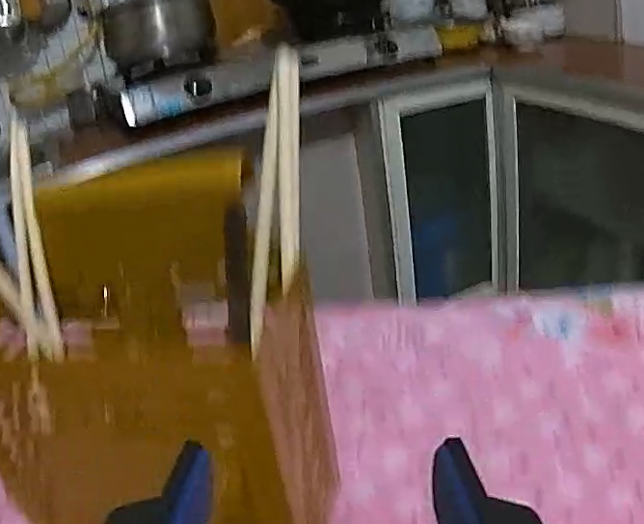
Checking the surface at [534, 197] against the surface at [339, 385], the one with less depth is the surface at [339, 385].
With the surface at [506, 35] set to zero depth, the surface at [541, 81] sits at -359 mm.
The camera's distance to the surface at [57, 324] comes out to 262 mm.
